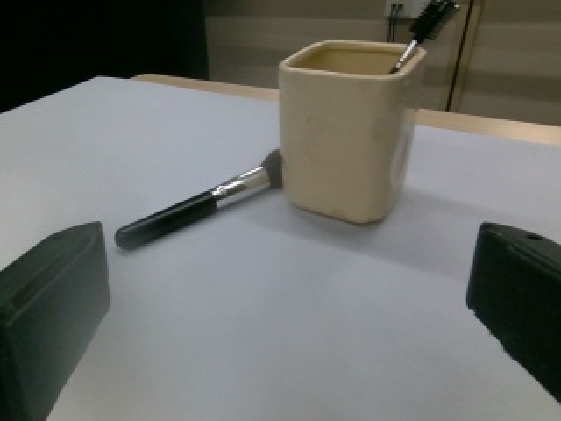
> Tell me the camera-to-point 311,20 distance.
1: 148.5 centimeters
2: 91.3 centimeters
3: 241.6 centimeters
1
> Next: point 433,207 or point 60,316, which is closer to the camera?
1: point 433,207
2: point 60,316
2
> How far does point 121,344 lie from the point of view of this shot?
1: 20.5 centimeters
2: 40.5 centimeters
1
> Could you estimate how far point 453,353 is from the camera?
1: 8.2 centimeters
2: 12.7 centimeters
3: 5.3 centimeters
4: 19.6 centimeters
4
